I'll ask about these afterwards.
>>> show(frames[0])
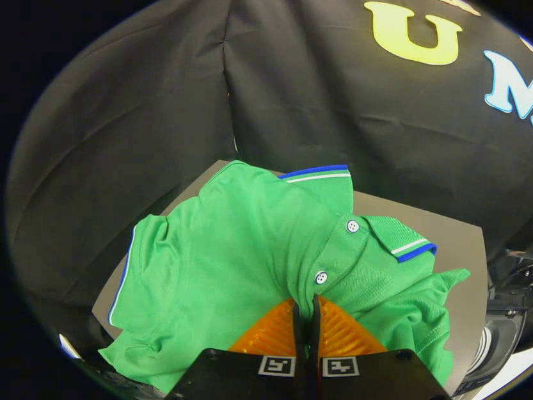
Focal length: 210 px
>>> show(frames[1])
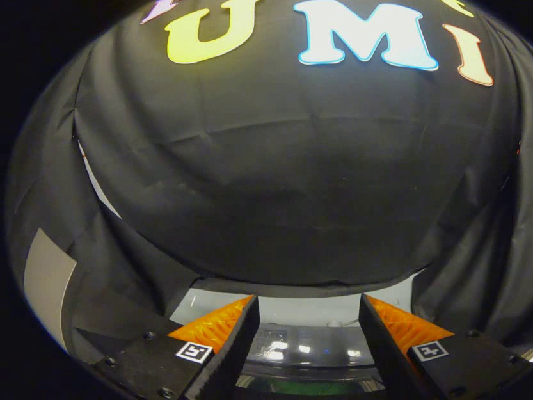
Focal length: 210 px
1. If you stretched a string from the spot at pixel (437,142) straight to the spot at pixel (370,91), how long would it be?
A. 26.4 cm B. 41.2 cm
A
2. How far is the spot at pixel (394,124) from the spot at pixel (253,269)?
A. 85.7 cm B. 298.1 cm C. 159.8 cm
A
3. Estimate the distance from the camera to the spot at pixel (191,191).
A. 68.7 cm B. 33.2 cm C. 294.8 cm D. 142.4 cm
A
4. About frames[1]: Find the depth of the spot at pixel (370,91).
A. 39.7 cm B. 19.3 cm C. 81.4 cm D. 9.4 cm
A
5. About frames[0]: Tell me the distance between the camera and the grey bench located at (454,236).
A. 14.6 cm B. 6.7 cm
A
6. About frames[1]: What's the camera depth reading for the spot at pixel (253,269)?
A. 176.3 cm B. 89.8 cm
B
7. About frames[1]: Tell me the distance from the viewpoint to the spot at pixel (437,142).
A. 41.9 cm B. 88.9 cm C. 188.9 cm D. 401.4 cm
A
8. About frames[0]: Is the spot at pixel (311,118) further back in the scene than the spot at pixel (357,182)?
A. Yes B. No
B
